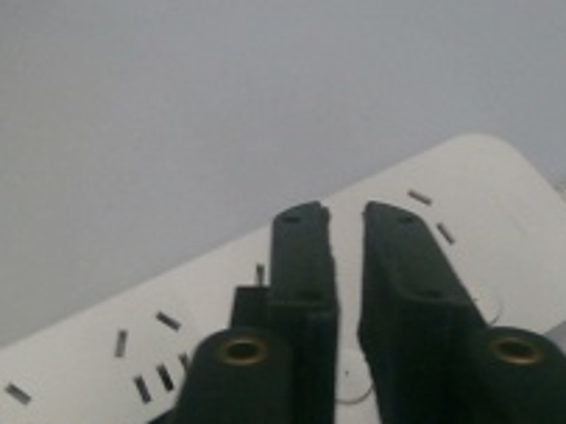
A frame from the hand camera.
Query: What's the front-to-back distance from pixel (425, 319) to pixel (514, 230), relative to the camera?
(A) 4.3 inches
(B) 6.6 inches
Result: (A)
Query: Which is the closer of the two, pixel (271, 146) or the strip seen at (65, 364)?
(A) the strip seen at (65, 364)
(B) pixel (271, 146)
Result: (A)
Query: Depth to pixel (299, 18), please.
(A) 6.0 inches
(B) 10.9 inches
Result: (B)
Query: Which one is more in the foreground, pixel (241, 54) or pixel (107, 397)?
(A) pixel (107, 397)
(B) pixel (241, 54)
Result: (A)
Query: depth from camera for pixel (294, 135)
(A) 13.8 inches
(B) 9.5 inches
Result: (B)
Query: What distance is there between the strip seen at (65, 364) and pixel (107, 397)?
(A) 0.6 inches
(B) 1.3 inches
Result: (A)
